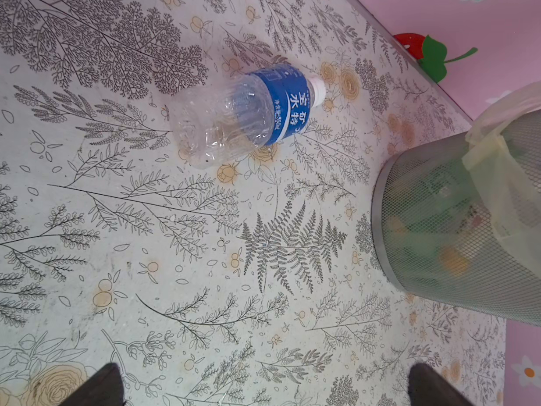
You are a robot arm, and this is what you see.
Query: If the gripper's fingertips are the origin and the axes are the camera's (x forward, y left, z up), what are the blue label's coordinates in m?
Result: (0.168, -0.015, 0.160)
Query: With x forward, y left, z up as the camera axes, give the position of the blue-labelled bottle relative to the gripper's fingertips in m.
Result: (0.157, 0.003, 0.123)
